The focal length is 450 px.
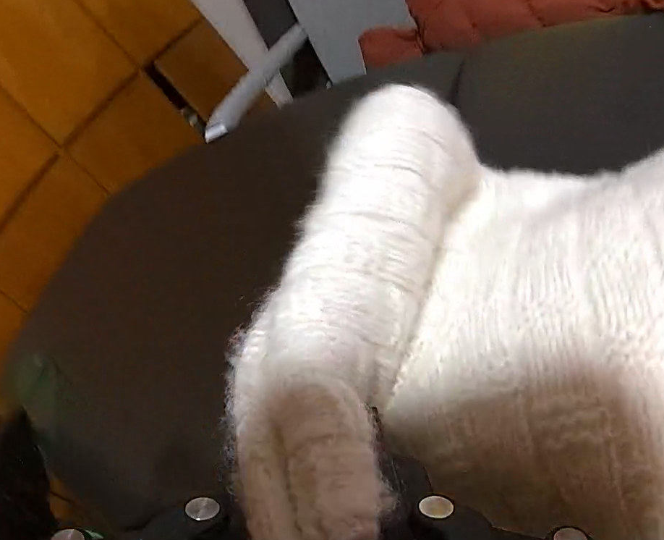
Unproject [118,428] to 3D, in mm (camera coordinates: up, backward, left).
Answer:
(-128, -316, 174)

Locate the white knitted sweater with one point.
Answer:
(627, 332)

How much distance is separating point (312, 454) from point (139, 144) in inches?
49.46

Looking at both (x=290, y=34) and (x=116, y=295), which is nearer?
(x=116, y=295)

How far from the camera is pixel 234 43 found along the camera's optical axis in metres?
1.416

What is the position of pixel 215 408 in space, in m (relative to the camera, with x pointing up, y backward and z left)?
(-0.086, -0.261, 0.072)

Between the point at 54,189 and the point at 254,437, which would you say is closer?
the point at 254,437

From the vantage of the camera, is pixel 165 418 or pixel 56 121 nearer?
pixel 165 418

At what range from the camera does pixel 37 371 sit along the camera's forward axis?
0.522 meters

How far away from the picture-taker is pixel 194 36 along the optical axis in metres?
1.311

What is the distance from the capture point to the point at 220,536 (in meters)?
0.076

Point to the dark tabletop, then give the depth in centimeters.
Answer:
[171, 260], 45.8 centimeters

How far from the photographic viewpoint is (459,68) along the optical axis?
1.287 ft

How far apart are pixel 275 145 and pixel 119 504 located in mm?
400

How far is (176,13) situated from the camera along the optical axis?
1.246 m

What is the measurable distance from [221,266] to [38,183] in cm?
87.5

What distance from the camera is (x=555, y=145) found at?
253 mm

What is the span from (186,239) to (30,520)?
0.377m

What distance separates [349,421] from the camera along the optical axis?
93 mm
